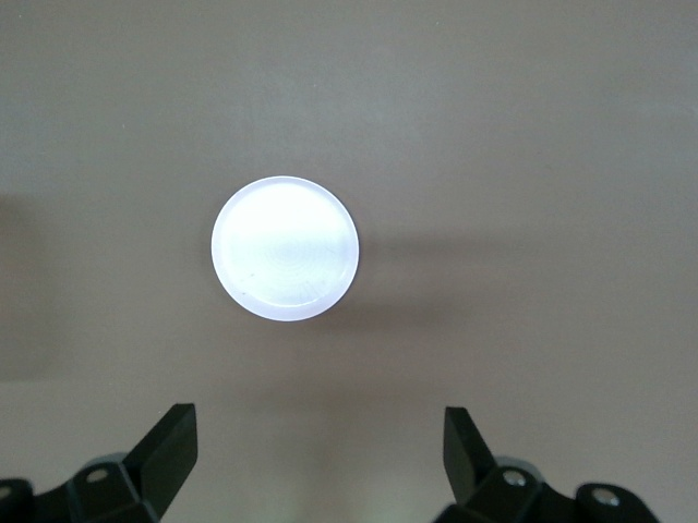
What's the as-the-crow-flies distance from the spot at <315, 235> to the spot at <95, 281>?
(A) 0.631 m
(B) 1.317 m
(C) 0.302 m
(C)
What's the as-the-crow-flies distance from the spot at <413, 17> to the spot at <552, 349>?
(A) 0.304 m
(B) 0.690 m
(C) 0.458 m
(C)
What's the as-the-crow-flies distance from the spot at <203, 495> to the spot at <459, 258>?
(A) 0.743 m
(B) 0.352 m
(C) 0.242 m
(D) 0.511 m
(D)
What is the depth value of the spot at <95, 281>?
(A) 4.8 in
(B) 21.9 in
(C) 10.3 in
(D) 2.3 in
(B)
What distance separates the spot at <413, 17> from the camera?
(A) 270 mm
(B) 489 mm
(B)
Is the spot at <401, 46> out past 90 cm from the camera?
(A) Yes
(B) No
(B)
